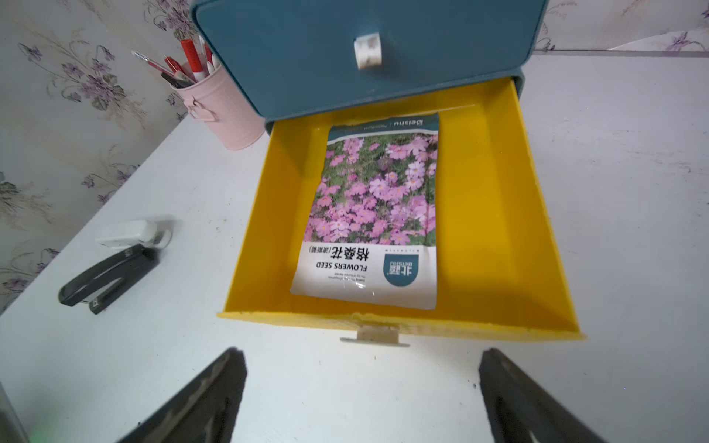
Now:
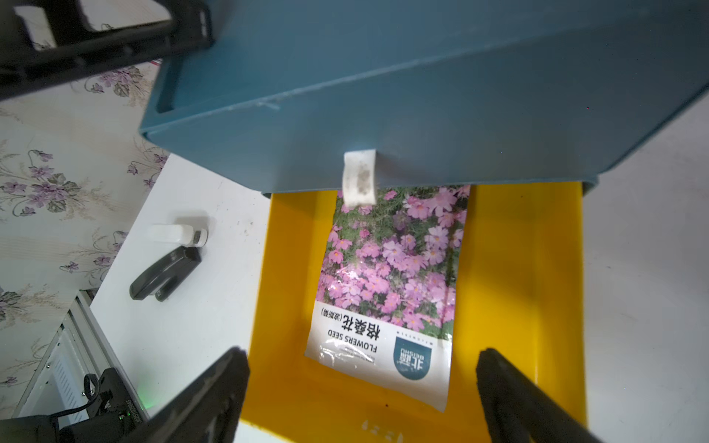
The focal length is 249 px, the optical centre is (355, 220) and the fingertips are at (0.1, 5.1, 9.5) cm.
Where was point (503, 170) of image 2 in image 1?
[459, 59]
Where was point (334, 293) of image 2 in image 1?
[322, 232]
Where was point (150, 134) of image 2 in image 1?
[201, 9]
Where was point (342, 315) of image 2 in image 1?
[331, 247]
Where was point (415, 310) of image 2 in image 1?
[400, 229]
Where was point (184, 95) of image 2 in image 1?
out of view
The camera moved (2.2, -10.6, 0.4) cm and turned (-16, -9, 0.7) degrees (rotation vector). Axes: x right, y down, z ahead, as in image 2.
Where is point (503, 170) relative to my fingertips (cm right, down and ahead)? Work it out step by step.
In image 1: (459, 59)
Lens distortion: small
With the camera's turn undone = (459, 59) rotated by (16, 9, -0.7) degrees = (546, -94)
Shift in y = -94 − 170 = -264 px
Pixels from centre = -94 − 220 = -314 px
Depth = (focal length × move down − pixels from centre × move ahead) / shift = (249 × (-10.6) − (-314) × 0.4) / (-264) = (-2639.4 − (-125.6)) / (-264) = -2513.8 / (-264) = 9.5 cm
Right of the camera = (x − centre x) × depth / focal length = (503 − 355) × 9.5 / 249 = 5.6 cm
Down from the camera = (y − centre y) × depth / focal length = (170 − 220) × 9.5 / 249 = -1.9 cm
Offset = (right, down, depth) − fingertips = (5.6, -1.9, 9.5) − (0.1, 5.1, 9.5) = (5.5, -7.0, 0.0) cm
Would closing now pinch that exact spot? no
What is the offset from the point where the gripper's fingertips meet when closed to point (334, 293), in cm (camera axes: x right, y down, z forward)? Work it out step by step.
In image 1: (322, 232)
Lens distortion: small
With the camera's turn undone = (322, 232) rotated by (16, 9, -0.7) degrees = (361, 162)
Shift in y = 162 − 293 = -131 px
Pixels from centre = 162 − 220 = -58 px
Depth = (focal length × move down − pixels from centre × move ahead) / shift = (249 × (-10.6) − (-58) × 0.4) / (-131) = (-2639.4 − (-23.2)) / (-131) = -2616.2 / (-131) = 20.0 cm
Right of the camera ≈ -1.7 cm
Down from the camera ≈ 5.5 cm
Offset = (right, down, depth) − fingertips = (-1.7, 5.5, 20.0) − (0.1, 5.1, 9.5) = (-1.8, 0.4, 10.5) cm
Would closing now pinch that exact spot? no
